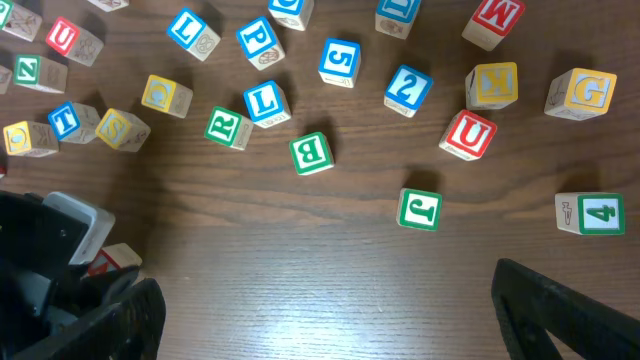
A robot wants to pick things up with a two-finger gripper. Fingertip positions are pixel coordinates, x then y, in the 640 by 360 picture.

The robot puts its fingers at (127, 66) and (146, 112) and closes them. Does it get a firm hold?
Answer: No

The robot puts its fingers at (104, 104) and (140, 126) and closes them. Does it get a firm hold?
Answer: No

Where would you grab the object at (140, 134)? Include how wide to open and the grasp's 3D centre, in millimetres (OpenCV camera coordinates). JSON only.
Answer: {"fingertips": [[128, 100], [131, 166]], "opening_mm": 68, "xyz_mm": [-191, -46, 330]}

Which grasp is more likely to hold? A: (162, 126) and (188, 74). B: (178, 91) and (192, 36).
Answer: A

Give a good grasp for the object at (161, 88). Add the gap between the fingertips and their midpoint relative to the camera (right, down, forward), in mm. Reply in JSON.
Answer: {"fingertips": [[170, 133], [179, 66]], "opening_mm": 67, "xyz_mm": [-141, -78, 322]}

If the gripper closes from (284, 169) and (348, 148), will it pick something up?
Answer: Yes

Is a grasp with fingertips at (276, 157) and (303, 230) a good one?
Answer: No

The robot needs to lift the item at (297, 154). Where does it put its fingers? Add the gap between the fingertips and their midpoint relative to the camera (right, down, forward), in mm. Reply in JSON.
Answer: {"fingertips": [[287, 164], [342, 146]], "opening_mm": 53, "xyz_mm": [-2, -21, 298]}

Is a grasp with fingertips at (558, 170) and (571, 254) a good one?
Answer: Yes

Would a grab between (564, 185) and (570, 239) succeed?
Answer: Yes

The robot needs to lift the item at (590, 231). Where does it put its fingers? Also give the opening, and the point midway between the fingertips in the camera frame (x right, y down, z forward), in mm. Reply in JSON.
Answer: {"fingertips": [[570, 177], [580, 247]], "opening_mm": 57, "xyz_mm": [211, 28, 262]}

